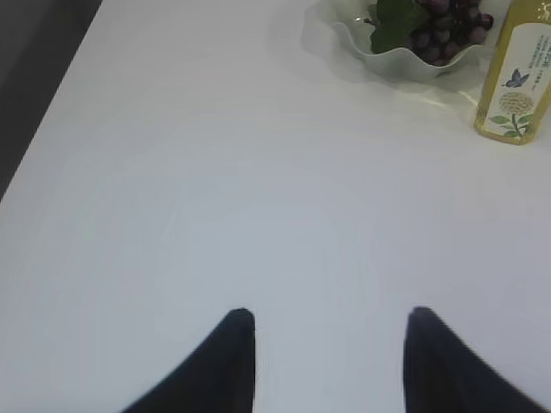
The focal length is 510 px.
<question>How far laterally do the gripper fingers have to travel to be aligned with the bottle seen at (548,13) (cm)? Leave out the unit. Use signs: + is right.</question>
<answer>+17.2</answer>
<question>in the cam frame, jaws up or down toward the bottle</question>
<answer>up</answer>
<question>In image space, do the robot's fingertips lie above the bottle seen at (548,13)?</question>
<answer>no</answer>
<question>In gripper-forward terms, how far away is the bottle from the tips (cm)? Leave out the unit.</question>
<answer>32.3</answer>
